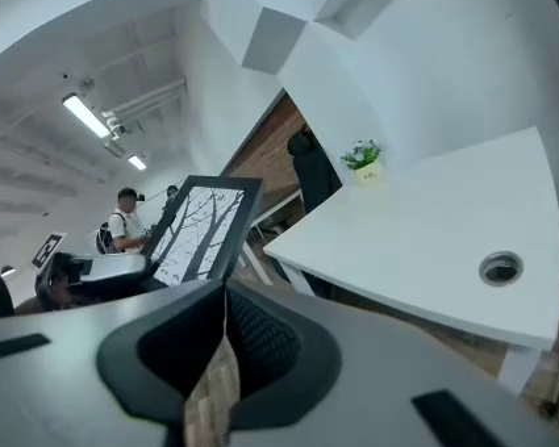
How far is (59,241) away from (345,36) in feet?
3.771

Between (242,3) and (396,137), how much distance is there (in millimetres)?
884

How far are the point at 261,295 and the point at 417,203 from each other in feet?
1.789

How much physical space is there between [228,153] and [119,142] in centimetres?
221.5

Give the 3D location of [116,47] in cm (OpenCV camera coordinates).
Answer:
(-171.0, -190.7, 117.1)

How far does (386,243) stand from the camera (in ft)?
1.435

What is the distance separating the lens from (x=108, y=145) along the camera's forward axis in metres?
2.374

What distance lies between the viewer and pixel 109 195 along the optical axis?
4.141m

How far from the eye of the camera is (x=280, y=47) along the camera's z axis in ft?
2.428

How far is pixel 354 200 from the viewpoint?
758 millimetres

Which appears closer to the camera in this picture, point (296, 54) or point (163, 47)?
point (296, 54)

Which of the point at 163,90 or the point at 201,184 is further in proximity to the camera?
the point at 163,90

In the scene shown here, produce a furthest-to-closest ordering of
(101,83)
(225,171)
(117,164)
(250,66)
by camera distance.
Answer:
(117,164) > (225,171) > (101,83) > (250,66)

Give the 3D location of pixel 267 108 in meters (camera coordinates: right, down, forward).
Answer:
(-0.057, -0.824, 1.292)

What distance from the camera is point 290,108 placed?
1.305 metres

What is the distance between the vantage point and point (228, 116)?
184.1cm

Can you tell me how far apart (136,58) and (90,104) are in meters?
1.022

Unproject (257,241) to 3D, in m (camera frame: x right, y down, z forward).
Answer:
(-0.383, 0.315, 3.512)

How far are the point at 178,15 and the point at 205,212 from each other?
2.507 meters

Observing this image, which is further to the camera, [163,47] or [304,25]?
[163,47]

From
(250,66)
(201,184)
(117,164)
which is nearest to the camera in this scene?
(201,184)

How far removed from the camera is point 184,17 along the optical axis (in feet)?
3.806

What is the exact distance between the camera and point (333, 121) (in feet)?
2.908
